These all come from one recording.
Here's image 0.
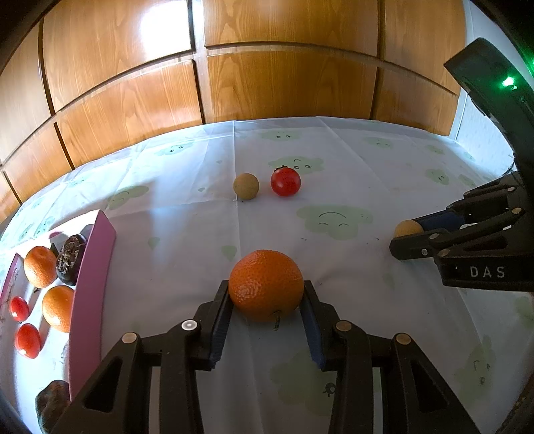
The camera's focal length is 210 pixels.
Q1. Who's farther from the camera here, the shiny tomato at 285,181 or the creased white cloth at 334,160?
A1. I think the creased white cloth.

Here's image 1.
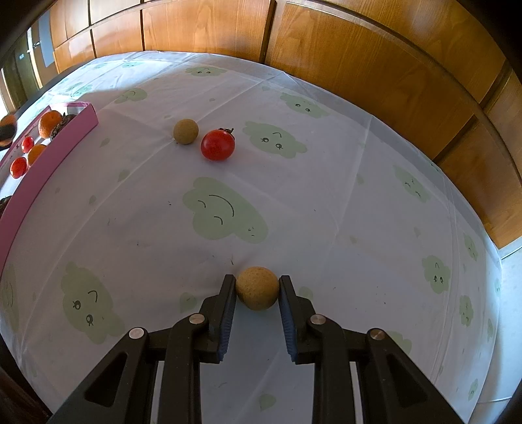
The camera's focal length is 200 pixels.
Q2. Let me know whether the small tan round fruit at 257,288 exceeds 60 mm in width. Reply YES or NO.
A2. NO

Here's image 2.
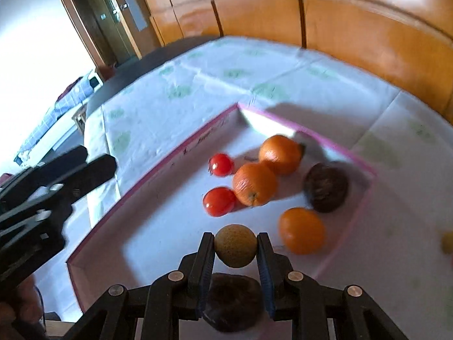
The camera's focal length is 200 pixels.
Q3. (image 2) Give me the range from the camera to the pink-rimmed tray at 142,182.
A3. Roughly 202 mm from the viewpoint.

